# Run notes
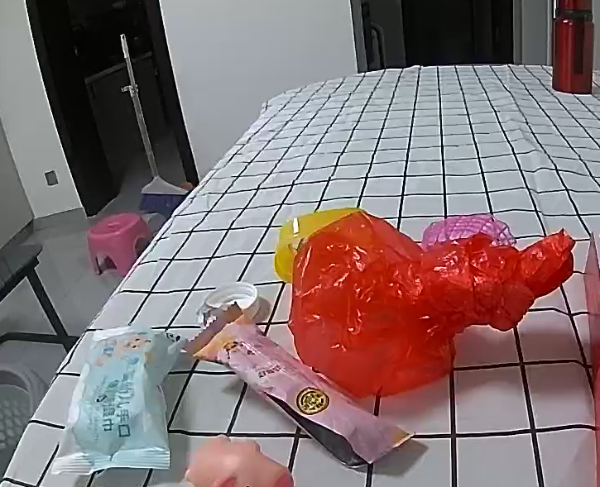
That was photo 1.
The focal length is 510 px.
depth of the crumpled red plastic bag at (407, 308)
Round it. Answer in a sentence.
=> Along the camera's viewing axis, the crumpled red plastic bag at (407, 308) is 24 centimeters out.
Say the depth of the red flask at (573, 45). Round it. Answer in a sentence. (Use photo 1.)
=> The photo places the red flask at (573, 45) at a depth of 75 centimeters.
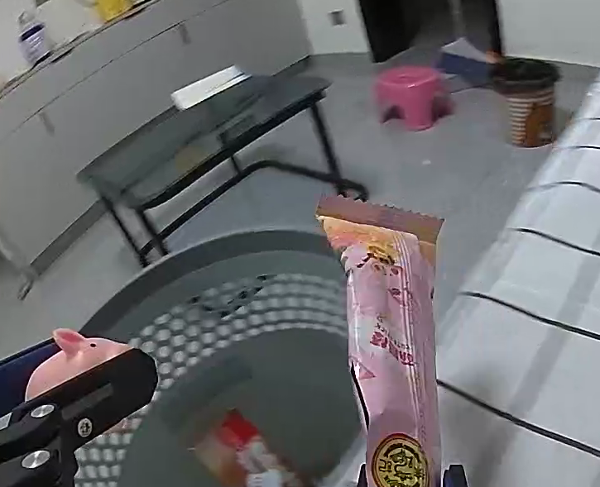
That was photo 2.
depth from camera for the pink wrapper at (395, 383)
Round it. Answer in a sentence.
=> The scene depth at the pink wrapper at (395, 383) is 11 centimeters.
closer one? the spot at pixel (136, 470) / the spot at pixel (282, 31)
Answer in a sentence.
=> Looking at the spot at pixel (136, 470) and the spot at pixel (282, 31), the camera sits closer to the spot at pixel (136, 470).
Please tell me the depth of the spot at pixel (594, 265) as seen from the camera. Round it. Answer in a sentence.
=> The spot at pixel (594, 265) sits 20 centimeters from the camera.
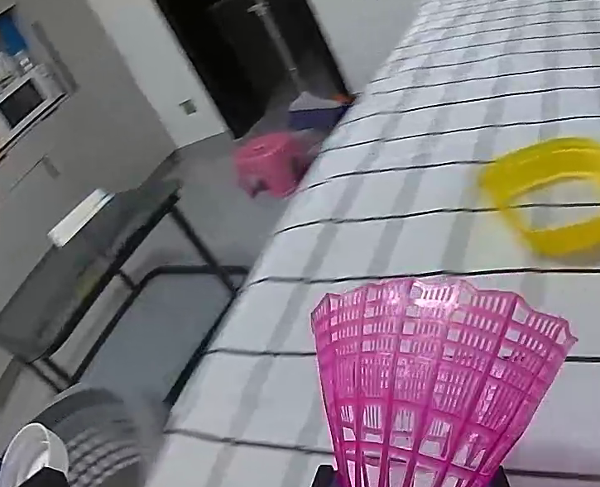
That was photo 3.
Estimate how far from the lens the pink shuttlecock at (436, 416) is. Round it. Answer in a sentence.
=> The scene depth at the pink shuttlecock at (436, 416) is 9 centimeters.
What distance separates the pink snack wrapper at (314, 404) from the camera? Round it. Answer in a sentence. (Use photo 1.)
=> The distance between the lens and the pink snack wrapper at (314, 404) is 23 centimeters.
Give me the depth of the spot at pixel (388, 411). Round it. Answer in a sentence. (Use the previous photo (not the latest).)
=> From the lens, the spot at pixel (388, 411) is about 11 centimeters away.
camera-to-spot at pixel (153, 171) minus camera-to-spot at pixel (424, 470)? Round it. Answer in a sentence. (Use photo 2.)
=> The spot at pixel (153, 171) is more remote from the camera than the spot at pixel (424, 470) by 128 centimeters.
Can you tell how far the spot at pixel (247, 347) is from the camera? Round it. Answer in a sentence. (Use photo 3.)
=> The camera is separated from the spot at pixel (247, 347) by 25 centimeters.
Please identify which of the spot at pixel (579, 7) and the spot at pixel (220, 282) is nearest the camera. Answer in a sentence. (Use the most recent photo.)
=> From the camera's viewpoint, the closer of the spot at pixel (579, 7) and the spot at pixel (220, 282) is the spot at pixel (579, 7).
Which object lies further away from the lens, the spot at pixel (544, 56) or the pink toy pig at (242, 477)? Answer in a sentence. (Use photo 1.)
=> Comparing how far the spot at pixel (544, 56) and the pink toy pig at (242, 477) are from the camera, the farther is the spot at pixel (544, 56).
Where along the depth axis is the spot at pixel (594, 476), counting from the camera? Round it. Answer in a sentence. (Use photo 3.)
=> The spot at pixel (594, 476) lies at roughly 12 centimeters from the camera.
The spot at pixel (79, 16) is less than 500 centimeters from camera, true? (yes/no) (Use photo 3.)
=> yes
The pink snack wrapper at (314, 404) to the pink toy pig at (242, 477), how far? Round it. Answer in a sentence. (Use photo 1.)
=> The estimated distance from the pink toy pig at (242, 477) to the pink snack wrapper at (314, 404) is 5 centimeters.
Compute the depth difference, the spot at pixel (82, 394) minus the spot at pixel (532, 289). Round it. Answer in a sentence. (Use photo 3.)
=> Relative to the spot at pixel (532, 289), the spot at pixel (82, 394) is further back by 17 centimeters.
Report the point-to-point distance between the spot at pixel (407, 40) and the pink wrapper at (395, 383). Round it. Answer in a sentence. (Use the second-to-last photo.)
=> Between the spot at pixel (407, 40) and the pink wrapper at (395, 383), the distance is 319 centimeters.
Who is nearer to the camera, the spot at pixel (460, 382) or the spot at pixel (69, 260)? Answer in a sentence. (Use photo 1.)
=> Between the spot at pixel (460, 382) and the spot at pixel (69, 260), the lens is nearest to the spot at pixel (460, 382).
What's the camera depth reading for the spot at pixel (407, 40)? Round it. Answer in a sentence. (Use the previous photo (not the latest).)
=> The photo places the spot at pixel (407, 40) at a depth of 296 centimeters.
